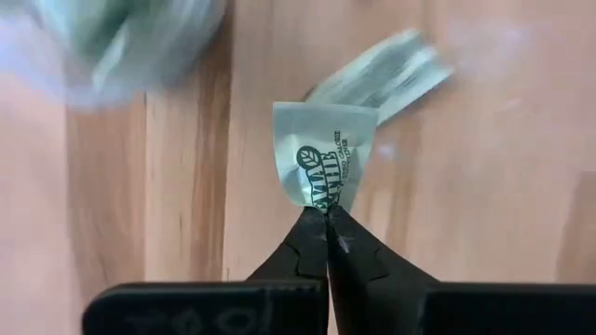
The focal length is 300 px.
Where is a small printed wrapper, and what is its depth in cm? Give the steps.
Pixel: (398, 70)
Opposite edges: (359, 57), (398, 111)
Size in the image = sqrt((398 - 359)^2 + (111 - 57)^2) = 67 px
True size: about 3.3 cm
Depth = focal length * true size / size in the image = 300 * 3.3 / 67 = 14.8 cm
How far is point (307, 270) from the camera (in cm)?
6.3
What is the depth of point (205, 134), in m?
0.155
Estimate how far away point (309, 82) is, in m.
0.150
